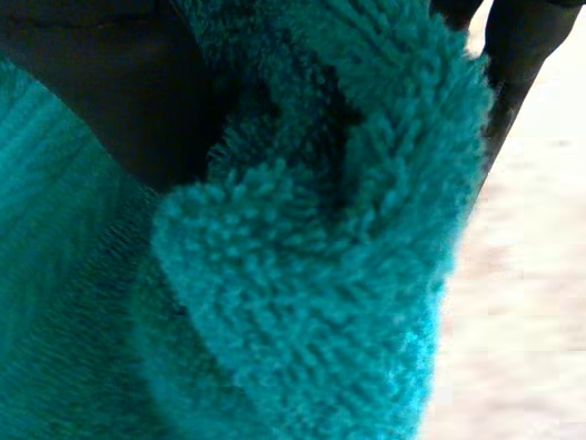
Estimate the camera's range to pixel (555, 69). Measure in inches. 22.8 inches
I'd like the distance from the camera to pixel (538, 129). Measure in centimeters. 56.2 centimeters
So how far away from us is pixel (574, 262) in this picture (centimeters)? 51.0 centimeters
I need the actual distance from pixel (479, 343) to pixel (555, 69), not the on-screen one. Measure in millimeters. 382 millimeters
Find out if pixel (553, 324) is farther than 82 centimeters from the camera No
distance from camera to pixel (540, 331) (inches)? 19.6 inches
